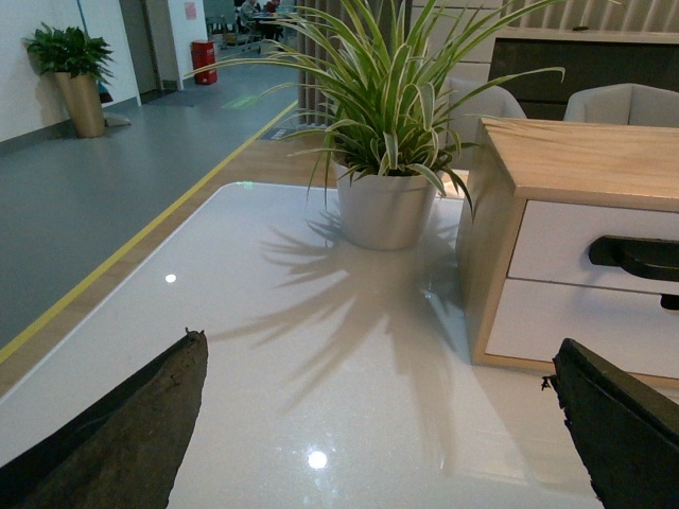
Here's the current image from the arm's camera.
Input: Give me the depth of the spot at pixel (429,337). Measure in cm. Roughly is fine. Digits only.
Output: 50
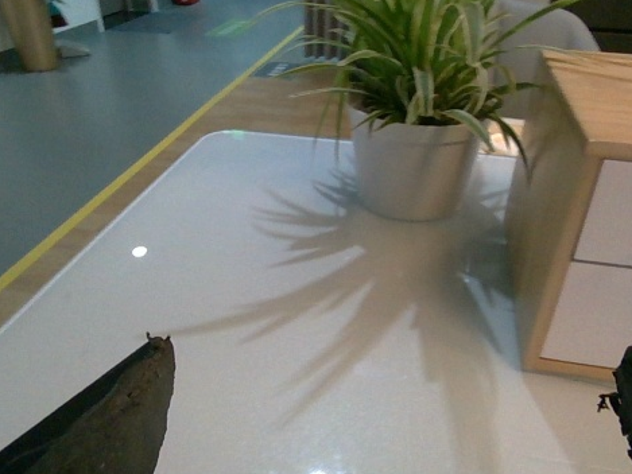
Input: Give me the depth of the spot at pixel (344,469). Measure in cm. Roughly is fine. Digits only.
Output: 37
